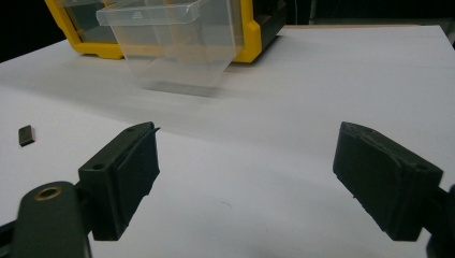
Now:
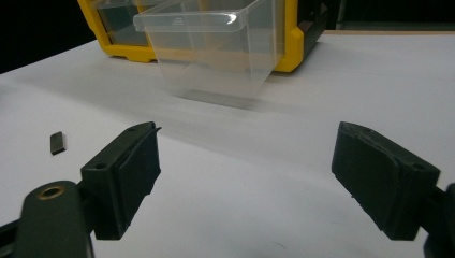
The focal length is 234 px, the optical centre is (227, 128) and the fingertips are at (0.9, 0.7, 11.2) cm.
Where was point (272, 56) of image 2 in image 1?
[232, 48]
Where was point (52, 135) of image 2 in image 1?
[20, 129]
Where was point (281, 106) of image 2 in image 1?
[241, 93]
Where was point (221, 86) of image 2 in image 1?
[185, 77]
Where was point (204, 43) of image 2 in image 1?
[171, 39]
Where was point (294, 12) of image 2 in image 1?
[250, 6]
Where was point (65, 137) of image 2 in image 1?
[34, 130]
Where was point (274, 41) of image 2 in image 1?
[232, 34]
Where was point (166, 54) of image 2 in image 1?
[134, 50]
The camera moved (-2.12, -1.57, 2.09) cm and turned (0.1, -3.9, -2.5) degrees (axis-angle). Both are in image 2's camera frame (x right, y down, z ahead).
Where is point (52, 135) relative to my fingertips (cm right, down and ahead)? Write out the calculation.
In image 1: (20, 129)
Lens distortion: small
With the camera's turn undone = (20, 129) rotated by (-0.1, 3.9, 2.5) degrees = (47, 121)
Shift in y = 121 - 135 = -14 px
Pixels from centre = 121 - 128 = -7 px
Depth = (focal length * move down - pixels from centre * move ahead) / shift = (234 * (-1.57) - (-7) * 2.09) / (-14) = (-367.38 - (-14.63)) / (-14) = -352.75 / (-14) = 25.2 cm
Right of the camera ≈ -19.1 cm
Down from the camera ≈ 0.8 cm
Offset = (right, down, depth) - fingertips = (-19.1, 0.8, 25.2) - (0.9, 0.7, 11.2) = (-20.0, 0.1, 14.0) cm
Between the fingers? no
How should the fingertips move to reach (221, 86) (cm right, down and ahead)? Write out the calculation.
In image 1: (185, 77)
Lens distortion: small
With the camera's turn undone = (185, 77) rotated by (-0.1, 3.9, 2.5) degrees = (203, 76)
Shift in x = 203 - 221 = -18 px
Pixels from centre = 203 - 227 = -24 px
Depth = (focal length * move right - pixels from centre * move ahead) / shift = (234 * (-2.12) - (-24) * 2.09) / (-18) = (-496.08 - (-50.16)) / (-18) = -445.92 / (-18) = 24.8 cm
Right of the camera = (x - centre x) * depth / focal length = (221 - 227) * 24.8 / 234 = -0.6 cm
Down from the camera = (y - centre y) * depth / focal length = (86 - 128) * 24.8 / 234 = -4.5 cm
Offset = (right, down, depth) - fingertips = (-0.6, -4.5, 24.8) - (0.9, 0.7, 11.2) = (-1.5, -5.2, 13.6) cm
Between the fingers? no
